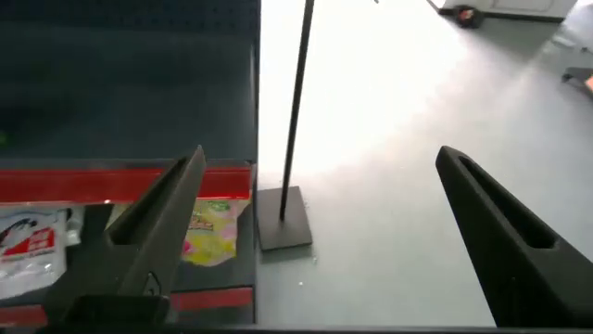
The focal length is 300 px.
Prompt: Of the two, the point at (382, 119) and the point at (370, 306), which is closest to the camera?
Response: point at (370, 306)

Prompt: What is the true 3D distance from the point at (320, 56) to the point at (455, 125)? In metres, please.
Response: 0.9

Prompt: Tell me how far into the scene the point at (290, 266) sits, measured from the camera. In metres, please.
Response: 1.2

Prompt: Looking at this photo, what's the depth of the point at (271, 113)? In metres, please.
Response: 1.7

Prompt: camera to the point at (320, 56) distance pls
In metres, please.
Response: 2.0

